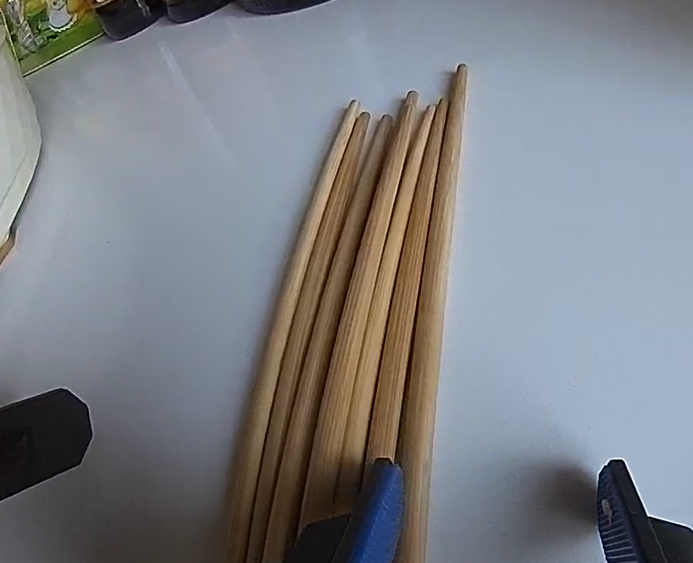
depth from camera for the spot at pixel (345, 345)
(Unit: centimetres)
Looks like 14.5 centimetres.
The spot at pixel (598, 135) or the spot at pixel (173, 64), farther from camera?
That would be the spot at pixel (173, 64).
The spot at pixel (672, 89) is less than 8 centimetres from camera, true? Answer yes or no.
no
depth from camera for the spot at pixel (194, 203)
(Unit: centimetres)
It's roughly 21.9 centimetres from the lens.
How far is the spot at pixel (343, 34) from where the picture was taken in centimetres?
Somewhere near 26.7 centimetres.
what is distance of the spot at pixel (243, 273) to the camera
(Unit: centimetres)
Somewhere near 18.7 centimetres.
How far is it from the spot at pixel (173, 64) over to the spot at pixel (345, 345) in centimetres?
25.1 centimetres or so.
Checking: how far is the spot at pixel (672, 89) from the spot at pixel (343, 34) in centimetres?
They're about 16.1 centimetres apart.
